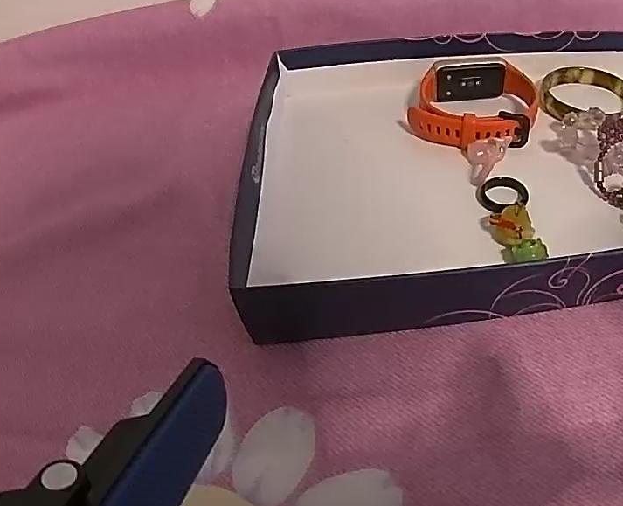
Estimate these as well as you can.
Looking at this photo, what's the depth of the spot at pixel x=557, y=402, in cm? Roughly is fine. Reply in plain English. 16 cm from the camera.
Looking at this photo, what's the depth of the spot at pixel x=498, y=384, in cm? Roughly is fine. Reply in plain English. 17 cm from the camera.
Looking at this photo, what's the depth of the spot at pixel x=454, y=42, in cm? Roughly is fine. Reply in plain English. 30 cm from the camera.
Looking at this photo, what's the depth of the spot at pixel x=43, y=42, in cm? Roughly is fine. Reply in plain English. 39 cm from the camera.
